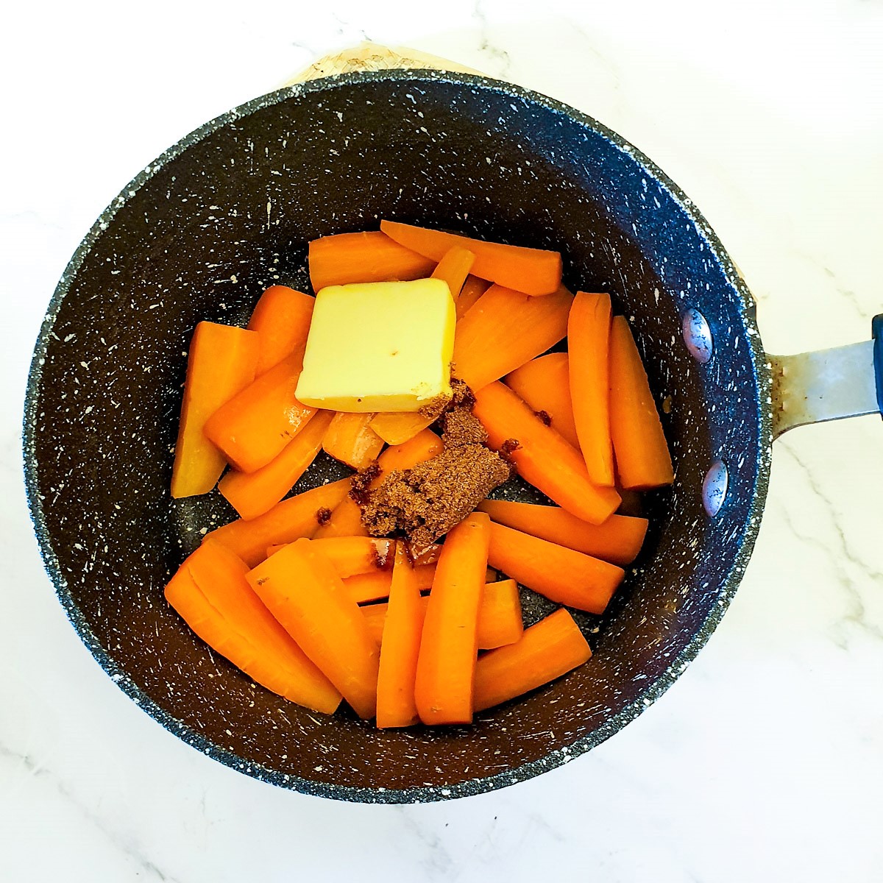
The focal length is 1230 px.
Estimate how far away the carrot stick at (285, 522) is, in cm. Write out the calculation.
Edges: (204, 543), (350, 482)
Real size ≈ 4.7 cm
Size in the image = √((350 - 204)² + (543 - 482)²) = 158 px
Distance from the camera = focal length · real size / size in the image = 1230 · 4.7 / 158 = 36.6 cm
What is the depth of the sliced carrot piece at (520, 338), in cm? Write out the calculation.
Edges: (452, 367), (572, 295)
Real size ≈ 4.1 cm
Size in the image = √((572 - 452)² + (367 - 295)²) = 140 px
Distance from the camera = focal length · real size / size in the image = 1230 · 4.1 / 140 = 36.0 cm
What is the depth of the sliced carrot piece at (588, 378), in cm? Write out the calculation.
Edges: (588, 293), (592, 481)
Real size ≈ 5.3 cm
Size in the image = √((592 - 588)² + (481 - 293)²) = 188 px
Distance from the camera = focal length · real size / size in the image = 1230 · 5.3 / 188 = 34.7 cm
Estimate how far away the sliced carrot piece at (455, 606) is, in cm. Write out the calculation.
Edges: (462, 521), (441, 725)
Real size ≈ 5.6 cm
Size in the image = √((462 - 441)² + (725 - 521)²) = 205 px
Distance from the camera = focal length · real size / size in the image = 1230 · 5.6 / 205 = 33.6 cm
